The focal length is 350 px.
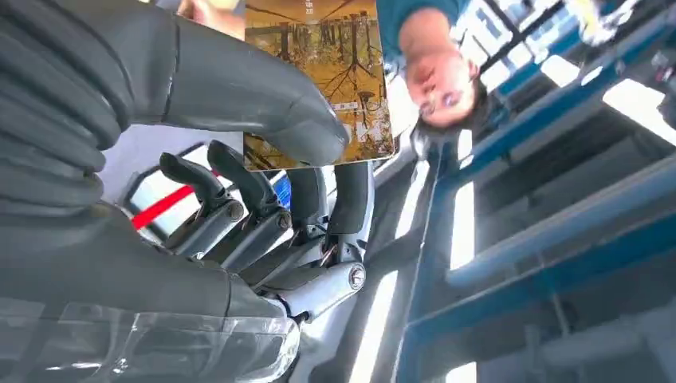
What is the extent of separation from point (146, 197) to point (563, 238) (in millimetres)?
3624

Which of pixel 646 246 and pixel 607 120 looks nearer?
pixel 646 246

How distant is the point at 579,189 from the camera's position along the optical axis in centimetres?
292.7

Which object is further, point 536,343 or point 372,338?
point 372,338

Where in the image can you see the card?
[319,80]

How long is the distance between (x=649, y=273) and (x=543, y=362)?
30.55 inches

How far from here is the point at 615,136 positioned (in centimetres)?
300.8

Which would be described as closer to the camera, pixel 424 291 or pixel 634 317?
pixel 634 317

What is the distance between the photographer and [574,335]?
77.62 inches

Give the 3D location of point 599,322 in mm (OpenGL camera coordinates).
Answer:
(1473, -727, -1929)

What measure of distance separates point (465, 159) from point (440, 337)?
8.035 ft

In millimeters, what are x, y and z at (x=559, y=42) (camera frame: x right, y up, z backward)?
(2635, 1814, -4077)

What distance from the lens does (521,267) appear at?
8.395 ft

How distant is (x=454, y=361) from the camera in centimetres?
240.4

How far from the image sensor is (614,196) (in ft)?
7.233

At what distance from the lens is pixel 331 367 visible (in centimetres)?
351.6

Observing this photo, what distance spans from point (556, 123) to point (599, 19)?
2358mm

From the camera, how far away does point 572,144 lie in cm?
333.2
